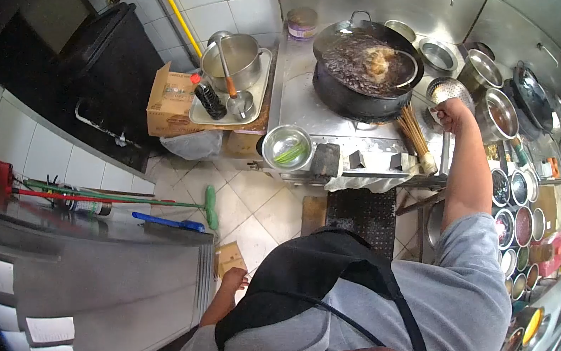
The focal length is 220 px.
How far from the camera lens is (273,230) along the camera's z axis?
54.60 inches

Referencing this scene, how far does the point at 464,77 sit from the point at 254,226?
1511 mm

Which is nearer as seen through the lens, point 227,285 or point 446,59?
point 227,285

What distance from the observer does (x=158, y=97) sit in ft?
2.920

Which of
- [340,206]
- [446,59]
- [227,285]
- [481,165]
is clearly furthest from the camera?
[340,206]

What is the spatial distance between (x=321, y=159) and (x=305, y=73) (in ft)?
1.594

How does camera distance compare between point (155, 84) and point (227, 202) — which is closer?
point (155, 84)

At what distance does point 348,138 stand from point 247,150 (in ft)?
2.176

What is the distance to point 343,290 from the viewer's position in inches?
9.59

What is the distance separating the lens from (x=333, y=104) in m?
0.810

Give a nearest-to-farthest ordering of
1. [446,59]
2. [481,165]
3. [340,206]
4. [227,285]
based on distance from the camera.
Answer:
[481,165] < [227,285] < [446,59] < [340,206]

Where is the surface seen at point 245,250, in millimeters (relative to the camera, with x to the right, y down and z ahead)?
(-232, 496, 1367)

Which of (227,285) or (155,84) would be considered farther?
(155,84)

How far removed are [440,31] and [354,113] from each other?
963mm

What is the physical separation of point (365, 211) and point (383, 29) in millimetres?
1100

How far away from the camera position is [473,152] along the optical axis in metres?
0.299

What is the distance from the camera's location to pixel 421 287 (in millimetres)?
203

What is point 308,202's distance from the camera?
4.695ft

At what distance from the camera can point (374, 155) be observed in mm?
734

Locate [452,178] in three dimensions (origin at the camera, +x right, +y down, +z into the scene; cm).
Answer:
(34.0, 1.3, 33.4)

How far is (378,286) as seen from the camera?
0.218 meters

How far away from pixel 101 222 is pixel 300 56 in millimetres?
1483

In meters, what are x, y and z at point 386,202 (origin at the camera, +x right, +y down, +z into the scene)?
(0.725, 0.194, 1.366)
